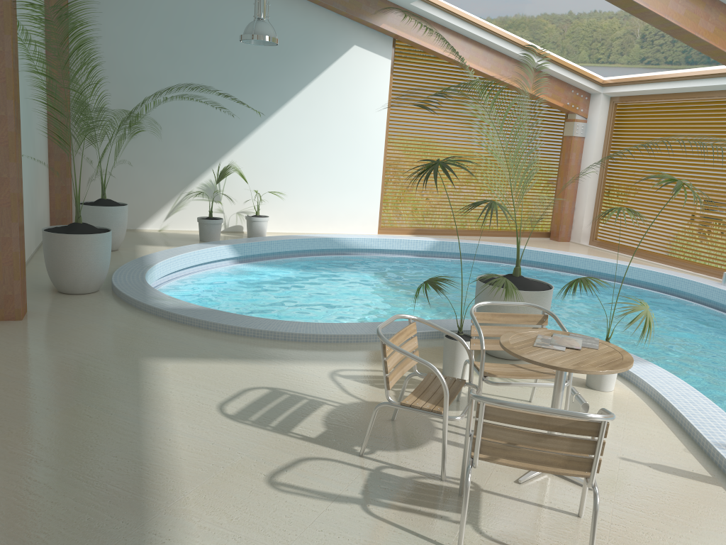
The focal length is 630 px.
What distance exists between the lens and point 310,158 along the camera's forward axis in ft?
37.6

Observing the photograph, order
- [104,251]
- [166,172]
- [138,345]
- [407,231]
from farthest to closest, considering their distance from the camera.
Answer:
[407,231], [166,172], [104,251], [138,345]

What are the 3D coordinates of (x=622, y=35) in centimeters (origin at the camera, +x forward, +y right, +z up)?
(1690, 698, 636)

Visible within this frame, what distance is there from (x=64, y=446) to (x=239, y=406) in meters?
1.06

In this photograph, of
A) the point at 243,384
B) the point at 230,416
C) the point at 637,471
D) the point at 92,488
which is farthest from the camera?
the point at 243,384

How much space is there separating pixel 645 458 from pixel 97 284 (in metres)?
5.33

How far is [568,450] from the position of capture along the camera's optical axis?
105 inches

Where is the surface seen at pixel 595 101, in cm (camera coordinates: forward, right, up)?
(1270, 469, 346)

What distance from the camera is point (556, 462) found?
2.71m

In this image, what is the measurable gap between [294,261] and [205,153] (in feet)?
8.13

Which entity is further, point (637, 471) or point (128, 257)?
point (128, 257)

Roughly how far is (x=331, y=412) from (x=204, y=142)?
306 inches

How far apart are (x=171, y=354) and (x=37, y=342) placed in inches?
42.4

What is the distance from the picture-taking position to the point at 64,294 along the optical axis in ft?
21.0

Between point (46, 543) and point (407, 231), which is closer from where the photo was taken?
point (46, 543)

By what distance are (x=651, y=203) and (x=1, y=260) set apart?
10862mm

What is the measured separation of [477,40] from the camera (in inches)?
460

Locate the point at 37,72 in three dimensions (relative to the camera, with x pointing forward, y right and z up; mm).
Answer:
(5679, -2942, 1803)

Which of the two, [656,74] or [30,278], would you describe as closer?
[30,278]

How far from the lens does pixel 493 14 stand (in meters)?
18.0

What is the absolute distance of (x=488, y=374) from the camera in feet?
13.0

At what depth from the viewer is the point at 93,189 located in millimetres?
10335

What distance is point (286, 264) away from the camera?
1012cm
